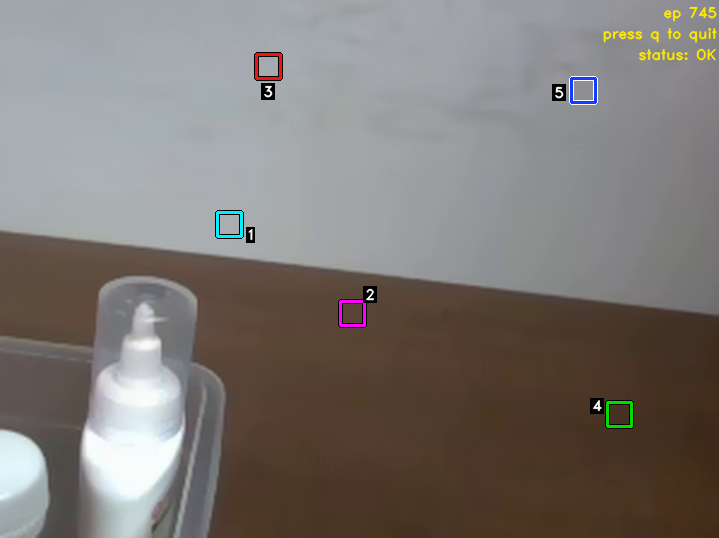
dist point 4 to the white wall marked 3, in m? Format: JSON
{"answer_m": 0.328}
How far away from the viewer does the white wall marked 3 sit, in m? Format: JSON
{"answer_m": 0.572}
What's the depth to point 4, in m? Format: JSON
{"answer_m": 0.505}
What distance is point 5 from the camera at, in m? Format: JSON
{"answer_m": 0.591}
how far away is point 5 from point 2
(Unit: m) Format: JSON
{"answer_m": 0.220}
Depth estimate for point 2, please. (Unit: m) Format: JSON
{"answer_m": 0.571}
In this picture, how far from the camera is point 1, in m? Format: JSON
{"answer_m": 0.619}
